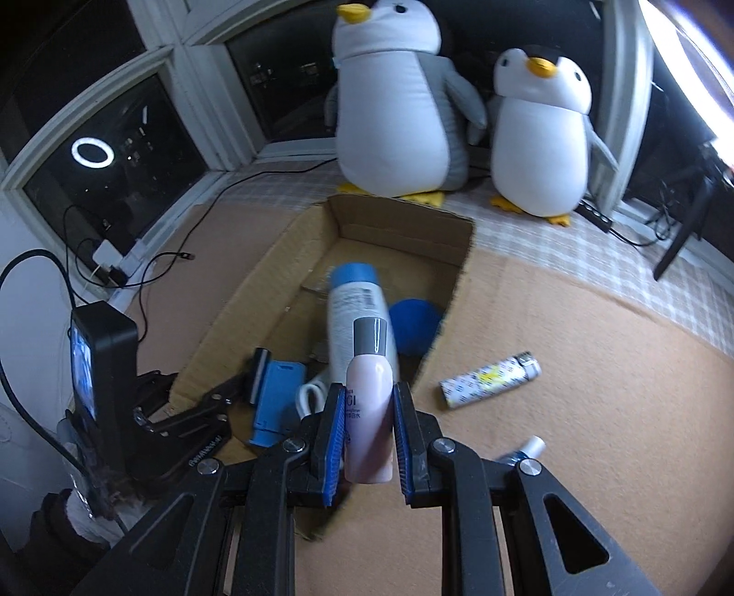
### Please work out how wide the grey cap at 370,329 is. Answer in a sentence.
A grasp on the grey cap at 370,329 requires a jaw opening of about 1.4 cm.

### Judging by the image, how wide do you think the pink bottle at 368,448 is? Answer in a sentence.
A grasp on the pink bottle at 368,448 requires a jaw opening of about 1.8 cm.

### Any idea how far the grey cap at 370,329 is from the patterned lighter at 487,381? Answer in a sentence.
A straight line from the grey cap at 370,329 to the patterned lighter at 487,381 would be 12.3 cm long.

